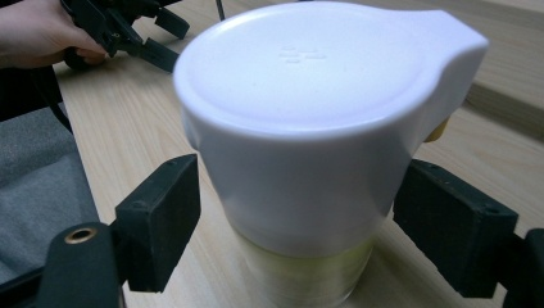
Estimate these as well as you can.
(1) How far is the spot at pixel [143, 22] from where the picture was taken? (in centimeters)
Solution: 40.2
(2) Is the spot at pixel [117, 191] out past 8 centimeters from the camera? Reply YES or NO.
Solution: YES.
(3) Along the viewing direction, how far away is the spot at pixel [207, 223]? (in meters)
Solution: 0.169
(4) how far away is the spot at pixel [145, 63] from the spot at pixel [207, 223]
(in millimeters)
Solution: 228
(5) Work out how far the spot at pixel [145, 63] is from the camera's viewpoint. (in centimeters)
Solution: 31.2
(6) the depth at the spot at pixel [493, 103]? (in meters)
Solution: 0.211
